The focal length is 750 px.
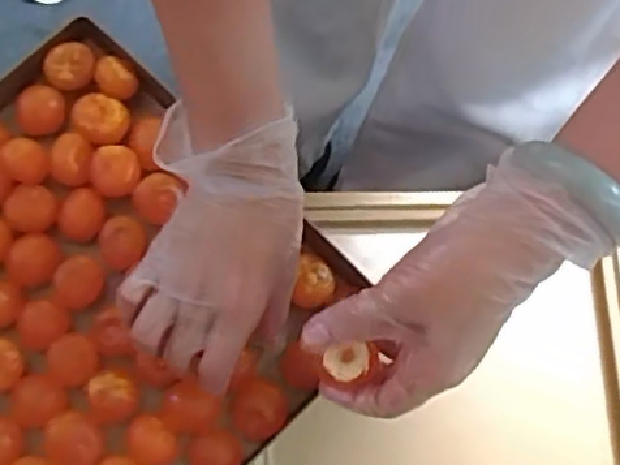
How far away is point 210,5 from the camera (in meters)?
0.347

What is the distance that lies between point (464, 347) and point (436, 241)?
0.167 ft

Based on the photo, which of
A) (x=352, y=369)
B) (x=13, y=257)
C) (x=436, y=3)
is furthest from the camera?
(x=436, y=3)

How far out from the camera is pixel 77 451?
41.0 centimetres

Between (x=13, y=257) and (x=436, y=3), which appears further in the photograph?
(x=436, y=3)

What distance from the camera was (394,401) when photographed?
380 millimetres

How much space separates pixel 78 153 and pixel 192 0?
6.17 inches

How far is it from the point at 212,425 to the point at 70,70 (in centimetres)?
24.1

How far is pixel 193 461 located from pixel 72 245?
15.3 centimetres

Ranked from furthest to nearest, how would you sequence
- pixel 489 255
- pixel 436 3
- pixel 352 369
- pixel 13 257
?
pixel 436 3
pixel 13 257
pixel 352 369
pixel 489 255

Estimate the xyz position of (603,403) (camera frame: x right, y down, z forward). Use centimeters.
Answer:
(23.4, 13.9, 63.1)

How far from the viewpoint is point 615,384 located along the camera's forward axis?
0.634 meters

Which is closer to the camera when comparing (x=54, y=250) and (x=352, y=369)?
(x=352, y=369)

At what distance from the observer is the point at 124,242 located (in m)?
0.450

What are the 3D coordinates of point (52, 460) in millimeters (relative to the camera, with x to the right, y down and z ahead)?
(-147, 131, 410)

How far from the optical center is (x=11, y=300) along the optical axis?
430 mm

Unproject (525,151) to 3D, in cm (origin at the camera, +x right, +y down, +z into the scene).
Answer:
(9.3, -3.5, 34.8)

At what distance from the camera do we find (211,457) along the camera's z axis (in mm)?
428

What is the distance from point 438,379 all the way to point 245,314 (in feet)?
0.325

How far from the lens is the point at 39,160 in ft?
1.512

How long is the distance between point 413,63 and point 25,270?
432 mm

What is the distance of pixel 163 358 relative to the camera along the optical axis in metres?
0.399

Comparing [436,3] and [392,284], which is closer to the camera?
[392,284]
